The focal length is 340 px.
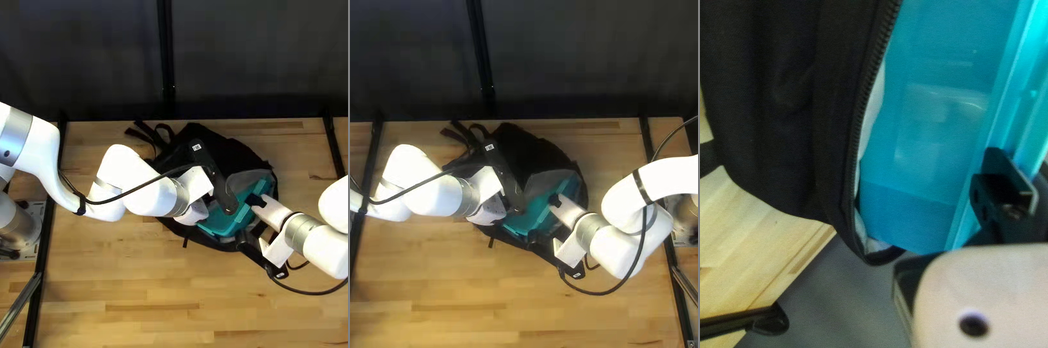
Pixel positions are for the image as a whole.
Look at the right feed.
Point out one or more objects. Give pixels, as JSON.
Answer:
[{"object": "zipper", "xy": [870, 81]}]

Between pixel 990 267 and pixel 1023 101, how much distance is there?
0.256ft

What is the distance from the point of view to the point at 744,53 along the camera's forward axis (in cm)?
18.8

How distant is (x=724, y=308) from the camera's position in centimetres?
47.6

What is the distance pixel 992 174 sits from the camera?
15.3cm

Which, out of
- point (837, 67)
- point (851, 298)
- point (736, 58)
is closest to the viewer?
point (837, 67)

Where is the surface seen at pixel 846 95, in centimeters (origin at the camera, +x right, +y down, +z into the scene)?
(-1.1, -3.2, 13.8)

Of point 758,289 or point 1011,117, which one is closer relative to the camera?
point 1011,117

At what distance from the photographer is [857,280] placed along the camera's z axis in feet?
2.335

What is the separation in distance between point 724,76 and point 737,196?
0.568ft

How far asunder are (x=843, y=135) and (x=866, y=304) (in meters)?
0.620

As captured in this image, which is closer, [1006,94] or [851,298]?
[1006,94]

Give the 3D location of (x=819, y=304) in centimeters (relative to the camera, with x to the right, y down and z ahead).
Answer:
(-11.4, 27.5, 71.7)

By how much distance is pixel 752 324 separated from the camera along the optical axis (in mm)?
530

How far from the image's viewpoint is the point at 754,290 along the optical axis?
0.509 meters

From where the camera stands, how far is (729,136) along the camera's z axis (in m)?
0.209

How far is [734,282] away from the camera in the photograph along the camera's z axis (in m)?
0.450
